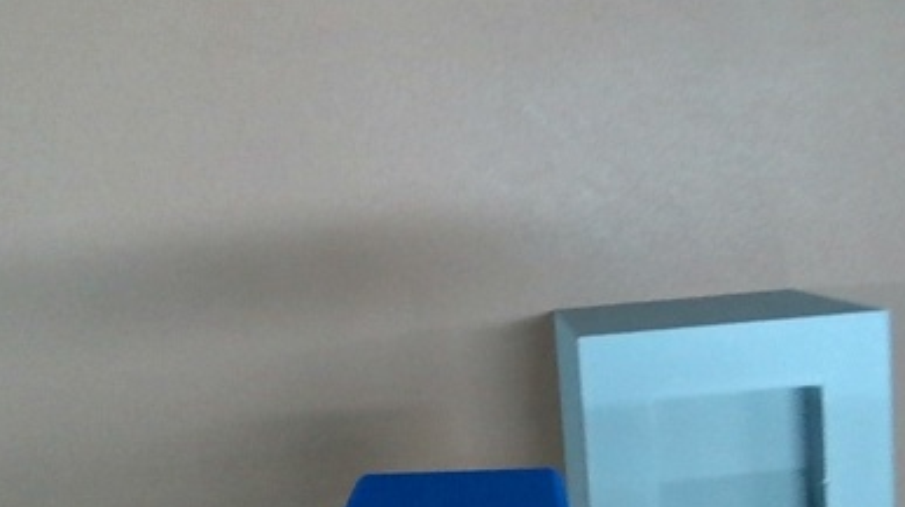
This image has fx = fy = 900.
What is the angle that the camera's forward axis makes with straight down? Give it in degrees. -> ~3 deg
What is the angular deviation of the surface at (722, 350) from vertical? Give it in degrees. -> ~87 deg
